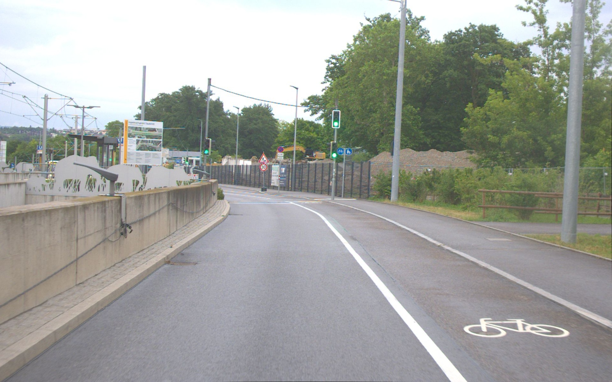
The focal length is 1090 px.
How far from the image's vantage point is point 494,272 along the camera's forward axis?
16.4 m

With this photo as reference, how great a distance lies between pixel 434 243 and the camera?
75.3 feet

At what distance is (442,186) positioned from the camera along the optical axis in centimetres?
5022

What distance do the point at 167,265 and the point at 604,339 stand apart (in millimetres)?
8489

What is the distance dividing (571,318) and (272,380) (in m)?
4.53

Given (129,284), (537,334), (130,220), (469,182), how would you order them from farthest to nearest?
(469,182), (130,220), (129,284), (537,334)

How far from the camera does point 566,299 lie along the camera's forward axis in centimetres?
1277

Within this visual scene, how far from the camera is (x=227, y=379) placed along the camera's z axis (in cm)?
803

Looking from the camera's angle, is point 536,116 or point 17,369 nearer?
point 17,369

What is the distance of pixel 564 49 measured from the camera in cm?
5934

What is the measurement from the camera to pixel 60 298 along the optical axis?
11.5m

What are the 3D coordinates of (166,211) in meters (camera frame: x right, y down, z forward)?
(-2.63, 0.46, 20.93)

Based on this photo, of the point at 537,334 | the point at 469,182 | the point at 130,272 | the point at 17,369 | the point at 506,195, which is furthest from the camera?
the point at 469,182

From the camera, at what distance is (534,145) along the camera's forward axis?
60388 mm

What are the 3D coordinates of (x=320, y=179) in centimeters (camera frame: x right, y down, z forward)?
(117, -57, 7802)

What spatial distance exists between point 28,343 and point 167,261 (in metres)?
8.40

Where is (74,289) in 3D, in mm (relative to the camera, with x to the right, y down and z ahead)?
(-2588, 1142, 12299)

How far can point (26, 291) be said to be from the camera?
10132 millimetres

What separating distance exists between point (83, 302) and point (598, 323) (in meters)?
5.27

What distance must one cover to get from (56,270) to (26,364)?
3.30 metres

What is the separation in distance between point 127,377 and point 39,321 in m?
2.10

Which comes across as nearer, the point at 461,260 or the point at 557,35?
the point at 461,260

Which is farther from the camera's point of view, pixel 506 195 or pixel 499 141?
pixel 499 141
